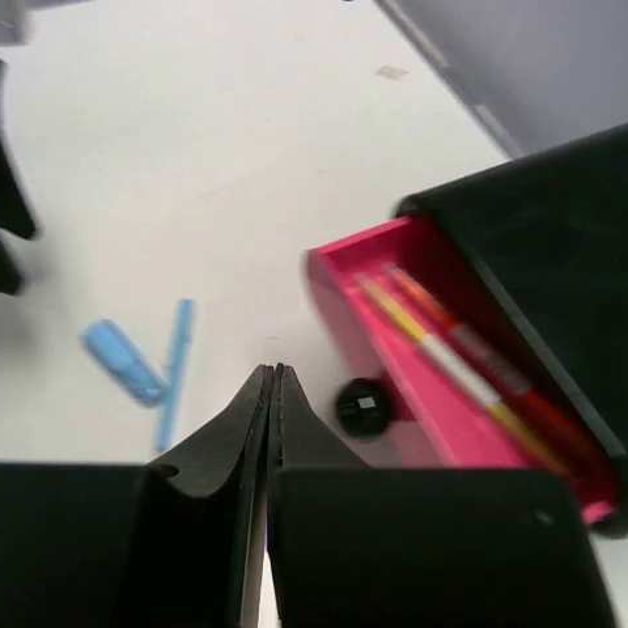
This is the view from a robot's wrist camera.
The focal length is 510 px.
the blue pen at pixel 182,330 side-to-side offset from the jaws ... Left by 9.0 cm.
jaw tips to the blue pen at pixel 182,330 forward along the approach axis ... 18.0 cm.
